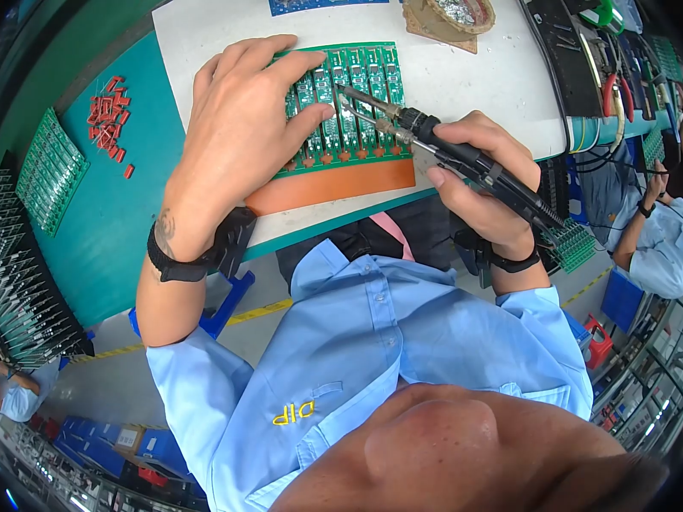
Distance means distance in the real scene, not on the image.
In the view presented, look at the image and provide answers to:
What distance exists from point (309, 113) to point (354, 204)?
0.337 feet

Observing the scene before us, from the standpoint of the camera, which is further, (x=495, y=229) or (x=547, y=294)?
(x=547, y=294)

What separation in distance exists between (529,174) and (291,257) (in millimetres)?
418

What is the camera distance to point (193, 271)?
18.9cm

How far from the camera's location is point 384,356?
0.28 meters

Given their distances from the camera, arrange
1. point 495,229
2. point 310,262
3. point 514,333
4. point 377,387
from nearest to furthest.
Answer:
point 495,229, point 377,387, point 514,333, point 310,262

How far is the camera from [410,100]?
0.22 metres

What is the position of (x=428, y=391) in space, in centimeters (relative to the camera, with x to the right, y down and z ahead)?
(3.2, 4.9, 8.3)

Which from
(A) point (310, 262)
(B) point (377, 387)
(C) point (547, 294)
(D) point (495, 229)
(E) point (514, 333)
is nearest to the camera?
(D) point (495, 229)

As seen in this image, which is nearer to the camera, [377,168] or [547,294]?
[377,168]

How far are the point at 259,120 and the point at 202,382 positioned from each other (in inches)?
9.77

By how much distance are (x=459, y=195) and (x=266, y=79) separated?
0.515 ft

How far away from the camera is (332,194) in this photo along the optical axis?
258mm

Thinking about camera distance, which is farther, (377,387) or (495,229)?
(377,387)

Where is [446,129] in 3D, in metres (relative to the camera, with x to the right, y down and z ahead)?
(0.072, -0.085, 0.154)

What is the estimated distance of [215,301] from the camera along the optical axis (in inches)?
41.18

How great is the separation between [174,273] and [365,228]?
40.3 cm

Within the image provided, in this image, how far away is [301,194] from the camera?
255 mm

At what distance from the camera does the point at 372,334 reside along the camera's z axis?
339mm

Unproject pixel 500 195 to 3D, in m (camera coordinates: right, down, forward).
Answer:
(0.116, -0.043, 0.162)

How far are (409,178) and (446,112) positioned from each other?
86mm

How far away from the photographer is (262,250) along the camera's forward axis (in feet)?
0.91

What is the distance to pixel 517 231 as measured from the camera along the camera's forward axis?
0.626 ft
